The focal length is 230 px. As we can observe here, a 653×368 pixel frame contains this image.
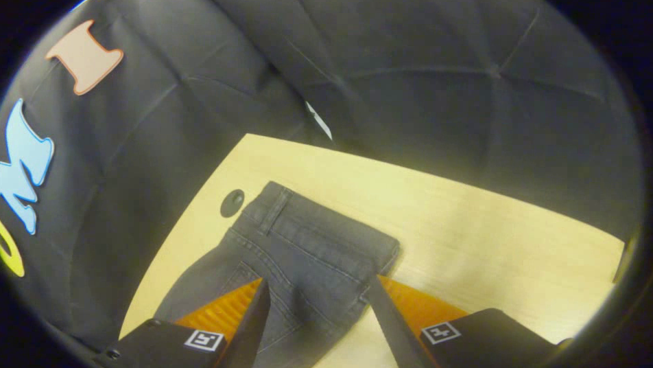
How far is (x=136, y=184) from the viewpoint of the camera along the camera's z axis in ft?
1.463

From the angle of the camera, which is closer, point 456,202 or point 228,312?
point 228,312

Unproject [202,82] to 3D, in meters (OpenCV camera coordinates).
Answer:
(-0.327, -0.326, 0.490)

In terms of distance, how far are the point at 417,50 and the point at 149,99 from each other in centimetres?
62.1

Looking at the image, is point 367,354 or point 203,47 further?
point 203,47

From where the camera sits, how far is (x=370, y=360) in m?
0.138

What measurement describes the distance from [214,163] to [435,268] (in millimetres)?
620

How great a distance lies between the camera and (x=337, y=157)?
282 mm

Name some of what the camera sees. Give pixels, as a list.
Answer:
- jeans (308, 252)

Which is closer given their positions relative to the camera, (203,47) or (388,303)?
(388,303)

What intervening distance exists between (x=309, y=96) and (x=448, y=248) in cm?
55.4

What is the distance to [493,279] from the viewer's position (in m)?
0.127

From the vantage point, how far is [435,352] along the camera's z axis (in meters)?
0.050

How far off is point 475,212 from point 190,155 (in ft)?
2.100

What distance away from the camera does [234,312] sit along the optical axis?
9.3 cm

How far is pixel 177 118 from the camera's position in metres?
0.485

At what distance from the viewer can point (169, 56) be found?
396mm

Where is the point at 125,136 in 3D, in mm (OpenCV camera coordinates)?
(-504, -158, 393)
